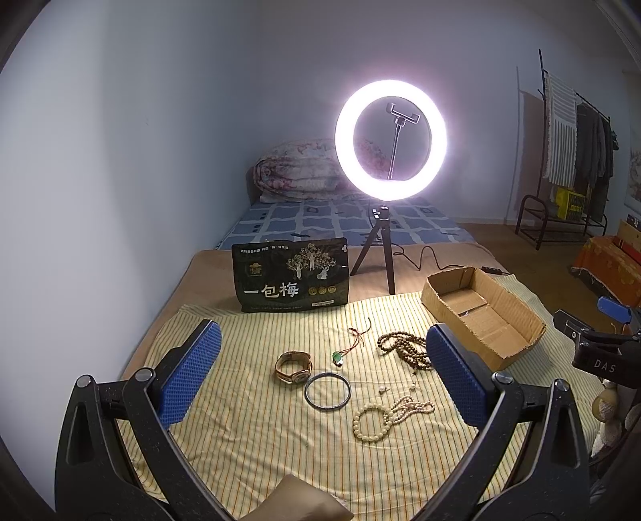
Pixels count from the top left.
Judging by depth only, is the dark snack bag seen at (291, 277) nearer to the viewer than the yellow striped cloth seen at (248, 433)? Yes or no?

No.

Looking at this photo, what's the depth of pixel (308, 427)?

28.3 centimeters.

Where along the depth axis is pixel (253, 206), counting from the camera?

127.5 centimeters.

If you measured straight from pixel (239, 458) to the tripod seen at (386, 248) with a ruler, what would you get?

50.4 centimeters.

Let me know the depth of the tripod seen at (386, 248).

55.7 centimeters.

